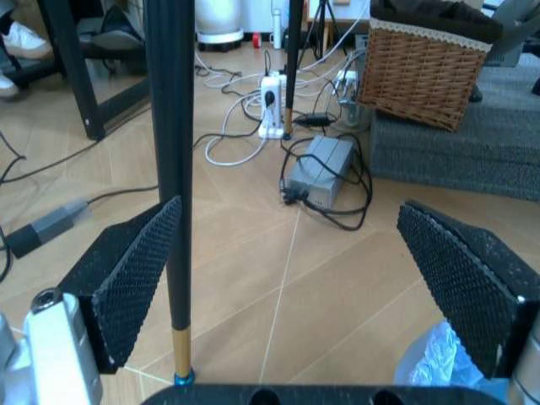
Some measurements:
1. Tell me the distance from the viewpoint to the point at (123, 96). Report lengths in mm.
1250
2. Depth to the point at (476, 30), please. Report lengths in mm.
675
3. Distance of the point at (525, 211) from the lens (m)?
0.703
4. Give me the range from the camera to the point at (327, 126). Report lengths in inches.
44.1
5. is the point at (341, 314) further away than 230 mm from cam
yes
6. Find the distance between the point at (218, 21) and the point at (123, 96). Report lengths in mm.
1148
